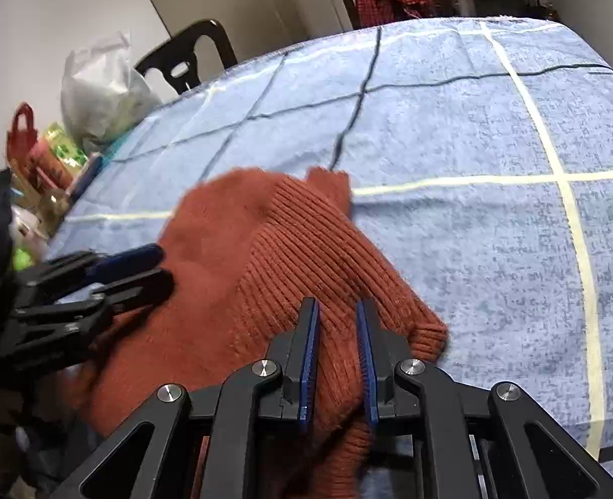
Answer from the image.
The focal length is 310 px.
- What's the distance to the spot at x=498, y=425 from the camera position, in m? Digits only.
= 0.056
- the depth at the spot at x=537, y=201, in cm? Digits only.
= 13.8
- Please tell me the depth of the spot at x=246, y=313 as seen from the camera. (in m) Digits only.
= 0.136
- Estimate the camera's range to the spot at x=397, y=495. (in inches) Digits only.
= 3.6
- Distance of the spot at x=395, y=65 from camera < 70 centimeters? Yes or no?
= yes
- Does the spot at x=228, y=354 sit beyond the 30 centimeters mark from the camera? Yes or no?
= no
